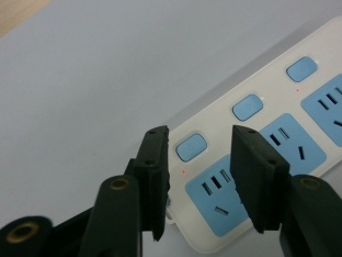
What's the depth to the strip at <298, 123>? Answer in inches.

About 5.4 inches

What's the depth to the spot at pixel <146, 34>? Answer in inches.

About 8.1 inches

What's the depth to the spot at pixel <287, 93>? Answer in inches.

About 5.6 inches

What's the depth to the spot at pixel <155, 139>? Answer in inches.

About 3.6 inches

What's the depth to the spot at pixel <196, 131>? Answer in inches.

About 5.7 inches

